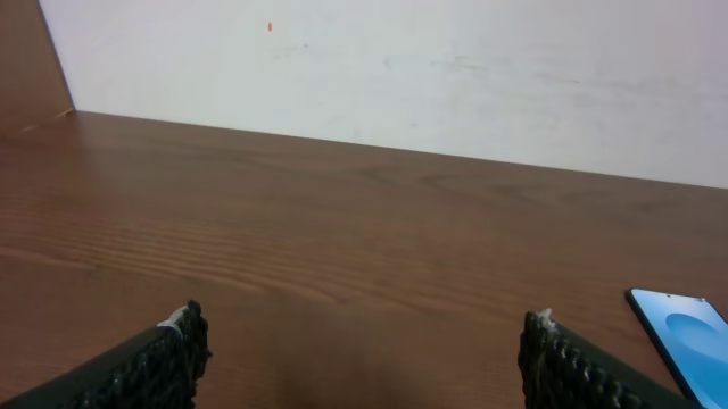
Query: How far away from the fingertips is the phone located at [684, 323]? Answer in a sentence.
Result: Right now, the phone located at [684, 323] is 369 mm from the gripper tips.
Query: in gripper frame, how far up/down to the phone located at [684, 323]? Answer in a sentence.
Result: In the tool frame, the vertical correction needed to align with the phone located at [684, 323] is 164 mm down.
